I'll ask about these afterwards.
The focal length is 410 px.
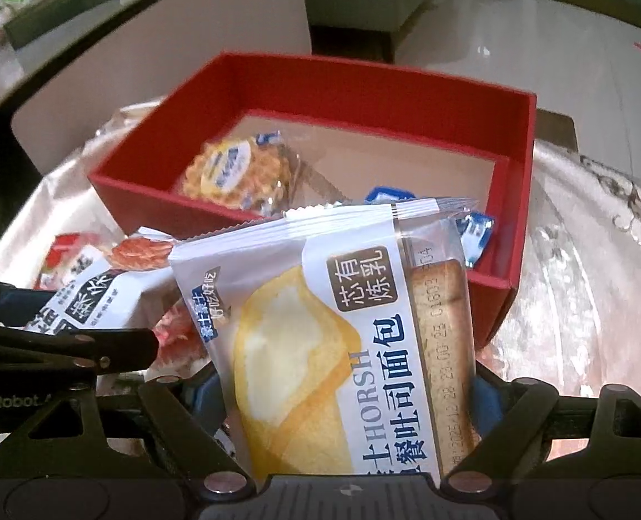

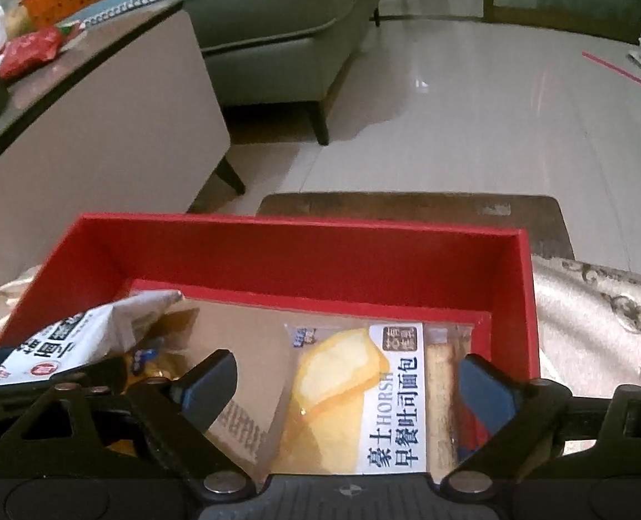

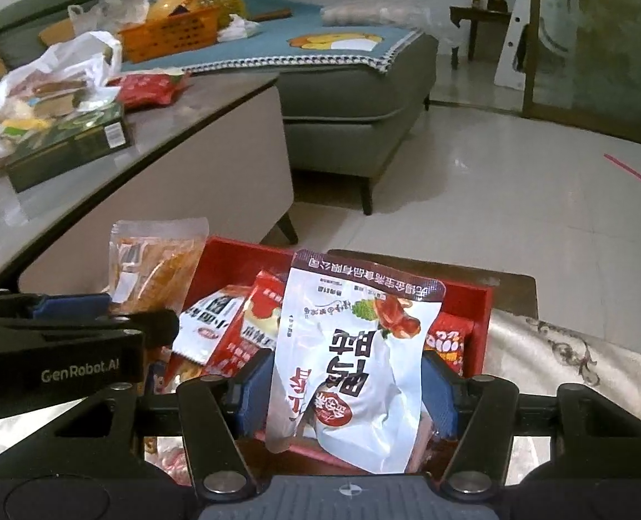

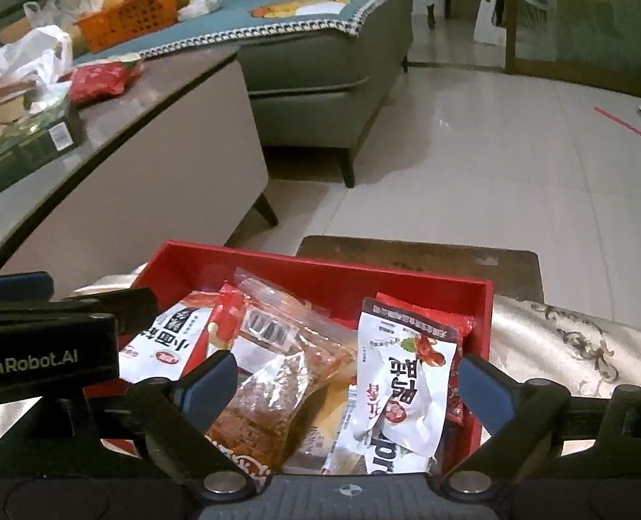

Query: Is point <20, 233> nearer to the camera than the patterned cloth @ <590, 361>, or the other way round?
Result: patterned cloth @ <590, 361>
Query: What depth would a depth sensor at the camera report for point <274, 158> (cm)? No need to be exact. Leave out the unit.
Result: 111
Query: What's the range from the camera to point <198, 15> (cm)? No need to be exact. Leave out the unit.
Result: 96
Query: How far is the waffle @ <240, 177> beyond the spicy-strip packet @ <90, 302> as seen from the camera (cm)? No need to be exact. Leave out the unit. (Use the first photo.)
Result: 12
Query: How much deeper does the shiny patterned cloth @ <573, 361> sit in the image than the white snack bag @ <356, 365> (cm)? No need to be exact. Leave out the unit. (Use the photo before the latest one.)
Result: 20
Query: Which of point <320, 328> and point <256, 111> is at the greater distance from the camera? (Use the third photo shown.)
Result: point <256, 111>
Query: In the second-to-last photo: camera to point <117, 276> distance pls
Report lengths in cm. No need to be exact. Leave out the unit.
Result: 21
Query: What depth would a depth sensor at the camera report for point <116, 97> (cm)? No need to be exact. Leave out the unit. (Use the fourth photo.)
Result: 56
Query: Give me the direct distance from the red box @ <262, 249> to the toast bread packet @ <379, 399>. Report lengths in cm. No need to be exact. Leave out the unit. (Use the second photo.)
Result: 11
